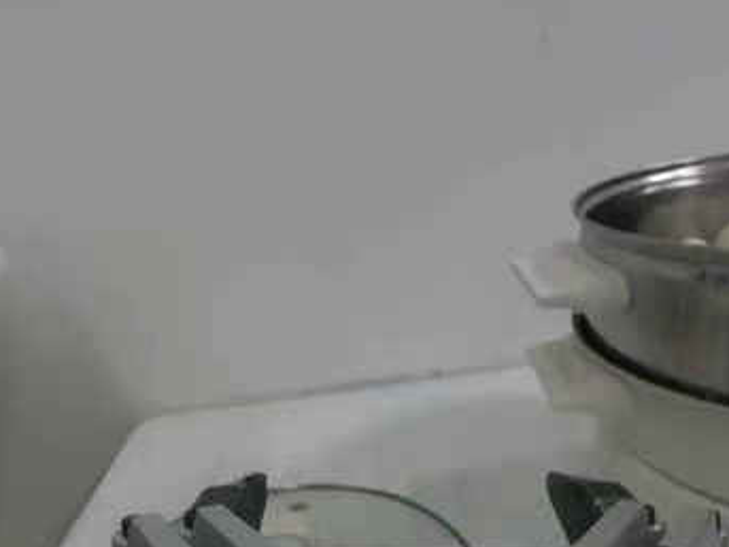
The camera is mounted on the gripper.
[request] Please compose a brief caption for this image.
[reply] A robotic gripper faces a white surface holding stacked cookware and a round glass item.
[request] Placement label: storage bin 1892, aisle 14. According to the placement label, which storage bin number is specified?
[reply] The specified storage bin number is 1892.
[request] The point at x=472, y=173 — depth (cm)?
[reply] 69.1
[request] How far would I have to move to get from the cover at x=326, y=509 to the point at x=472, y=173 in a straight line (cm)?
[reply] 35.0
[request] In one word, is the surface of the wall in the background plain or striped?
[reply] Plain
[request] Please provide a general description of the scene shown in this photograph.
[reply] A white surface stands against a plain, pale wall, with a metal vessel with a white handle stacked on a light-coloured base at the right. A round, transparent glass item with a dark rim lies on the surface near the bottom of the view. Two dark gripper fingers are visible along the lower edge.
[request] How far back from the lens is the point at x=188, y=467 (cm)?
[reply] 62.9
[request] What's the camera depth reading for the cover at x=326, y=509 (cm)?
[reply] 52.8
